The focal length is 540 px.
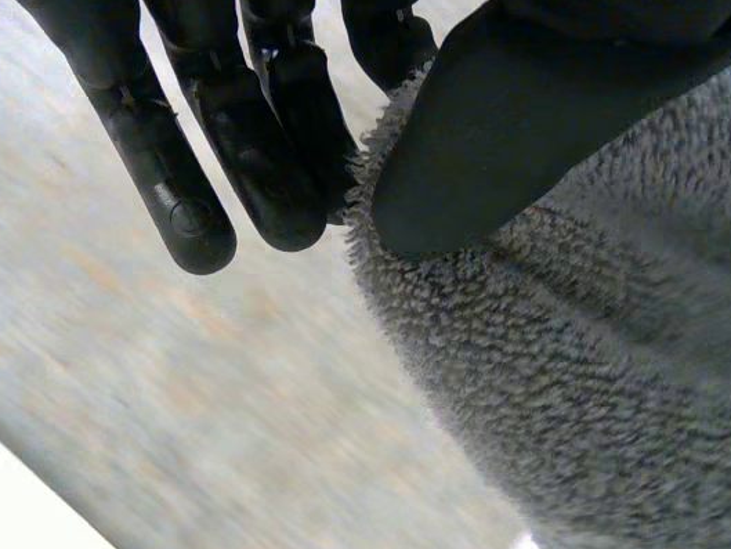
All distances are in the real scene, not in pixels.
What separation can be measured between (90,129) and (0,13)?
8.86 inches

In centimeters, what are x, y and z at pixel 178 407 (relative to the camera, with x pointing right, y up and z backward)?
(-22.3, -15.9, -64.9)

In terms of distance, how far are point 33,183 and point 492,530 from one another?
2.333ft

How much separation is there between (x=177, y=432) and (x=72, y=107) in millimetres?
447

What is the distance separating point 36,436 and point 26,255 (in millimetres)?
223

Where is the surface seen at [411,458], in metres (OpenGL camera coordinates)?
(0.053, -0.215, -0.642)

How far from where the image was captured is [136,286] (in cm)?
66.9

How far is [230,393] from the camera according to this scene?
0.651 m

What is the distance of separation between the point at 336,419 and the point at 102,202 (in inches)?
15.88

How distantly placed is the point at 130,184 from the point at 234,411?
12.49 inches

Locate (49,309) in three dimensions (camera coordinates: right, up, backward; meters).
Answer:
(-0.394, -0.043, -0.665)

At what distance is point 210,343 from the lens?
2.166ft

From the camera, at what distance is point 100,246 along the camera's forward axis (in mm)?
677

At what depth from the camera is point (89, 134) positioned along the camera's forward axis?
699mm

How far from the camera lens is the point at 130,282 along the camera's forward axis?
67.0 cm

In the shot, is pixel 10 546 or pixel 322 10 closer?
pixel 10 546

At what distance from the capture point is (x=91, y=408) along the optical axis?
648 millimetres

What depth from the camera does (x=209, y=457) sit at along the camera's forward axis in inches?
25.22

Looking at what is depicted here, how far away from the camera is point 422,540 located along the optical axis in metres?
0.629
